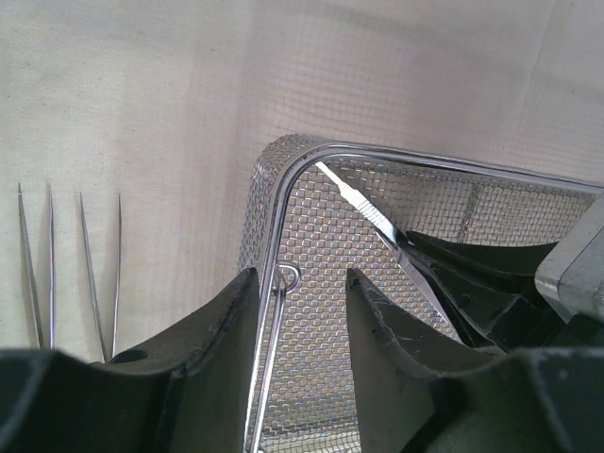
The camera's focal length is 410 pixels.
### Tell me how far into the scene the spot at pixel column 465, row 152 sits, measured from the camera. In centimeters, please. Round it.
28 cm.

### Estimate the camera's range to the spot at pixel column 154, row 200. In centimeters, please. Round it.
22 cm.

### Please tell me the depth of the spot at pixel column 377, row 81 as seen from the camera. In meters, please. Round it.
0.24 m.

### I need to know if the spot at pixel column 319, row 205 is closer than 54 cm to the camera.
Yes.

